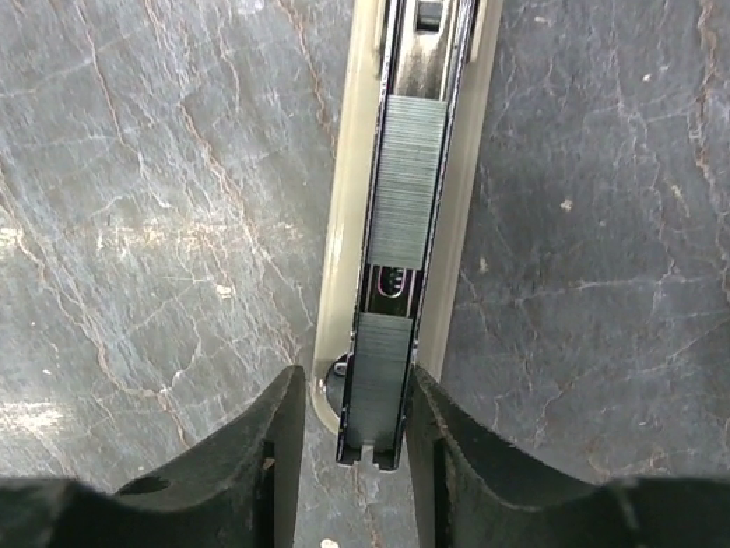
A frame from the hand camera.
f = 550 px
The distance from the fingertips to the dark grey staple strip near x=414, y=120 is 7.0 centimetres.
